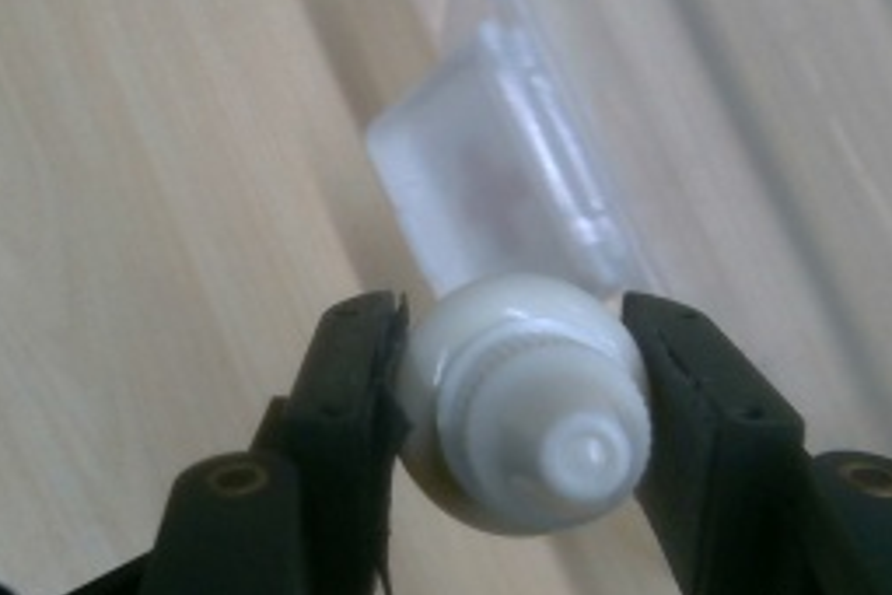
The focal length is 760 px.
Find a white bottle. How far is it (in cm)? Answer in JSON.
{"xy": [522, 383], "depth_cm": 7.8}
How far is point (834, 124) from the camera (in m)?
0.271
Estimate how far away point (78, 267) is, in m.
0.248
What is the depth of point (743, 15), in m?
0.272
